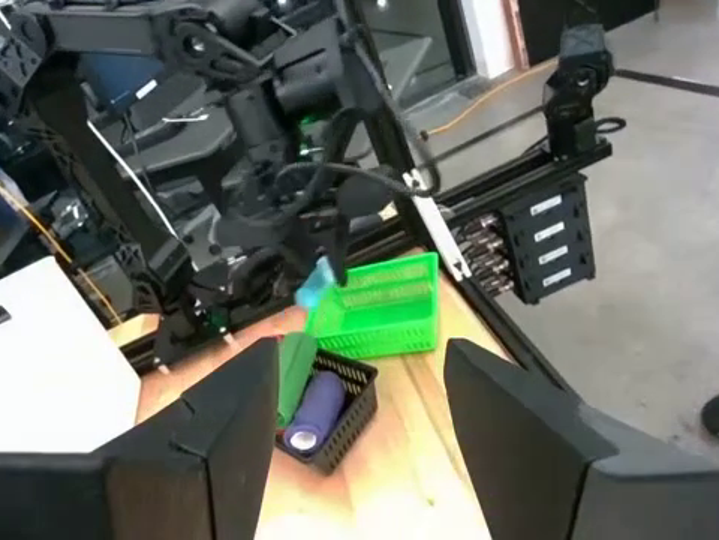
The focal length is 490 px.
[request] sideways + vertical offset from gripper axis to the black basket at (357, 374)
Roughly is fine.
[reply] 3 cm to the right, 21 cm down
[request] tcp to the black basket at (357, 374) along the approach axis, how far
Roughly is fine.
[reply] roughly 34 cm
